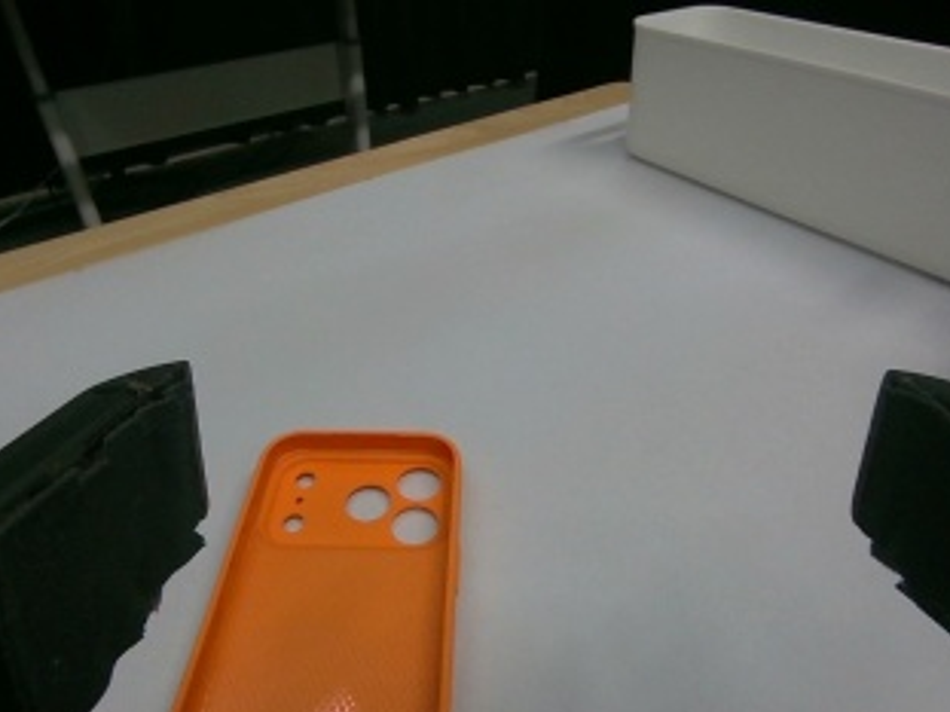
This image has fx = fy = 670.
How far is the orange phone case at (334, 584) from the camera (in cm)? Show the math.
Physical size ≈ 7.5 cm
Edge pixels: (219, 581), (454, 588)
Size in the image = √((454 − 219)² + (588 − 581)²) = 235 px
Depth = focal length × physical size / size in the image = 670 × 7.5 / 235 = 21.4 cm
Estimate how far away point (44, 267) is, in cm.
42.5
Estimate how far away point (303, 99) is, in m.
1.79
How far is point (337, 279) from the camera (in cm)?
37.2
